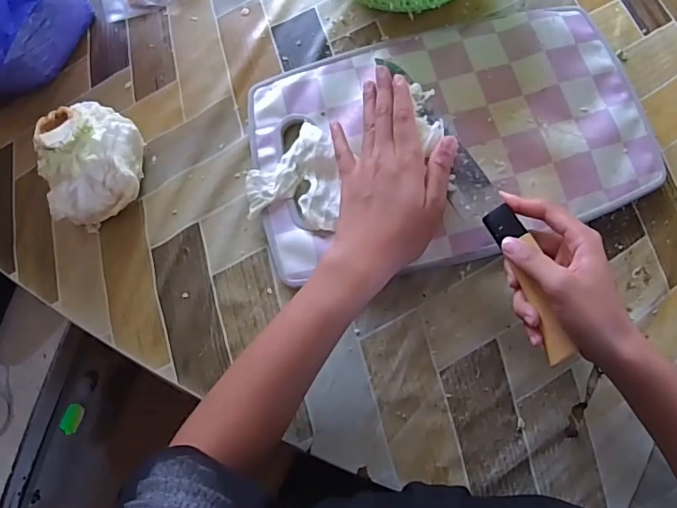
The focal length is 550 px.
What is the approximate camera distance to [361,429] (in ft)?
1.389

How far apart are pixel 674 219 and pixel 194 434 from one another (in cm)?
43.5

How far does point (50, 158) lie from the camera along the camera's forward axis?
0.420 metres

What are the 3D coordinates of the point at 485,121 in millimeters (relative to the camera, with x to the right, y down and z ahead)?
(132, -116, 469)

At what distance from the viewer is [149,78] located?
544 millimetres

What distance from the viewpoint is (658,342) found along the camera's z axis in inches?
15.97

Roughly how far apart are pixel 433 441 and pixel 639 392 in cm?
16.3

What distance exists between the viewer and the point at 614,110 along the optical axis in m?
0.444

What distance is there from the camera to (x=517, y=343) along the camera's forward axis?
1.385 feet

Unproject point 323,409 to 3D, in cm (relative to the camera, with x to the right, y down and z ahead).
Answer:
(-1.1, 12.6, 42.9)

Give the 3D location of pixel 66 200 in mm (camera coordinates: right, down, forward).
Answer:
(-248, -44, 455)

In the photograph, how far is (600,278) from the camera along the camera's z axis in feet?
1.098

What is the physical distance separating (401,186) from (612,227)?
0.665ft

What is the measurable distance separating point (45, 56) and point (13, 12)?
0.085 metres

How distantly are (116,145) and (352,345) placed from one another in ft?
0.894

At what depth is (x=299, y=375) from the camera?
0.370 metres

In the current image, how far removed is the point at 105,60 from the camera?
0.567 m
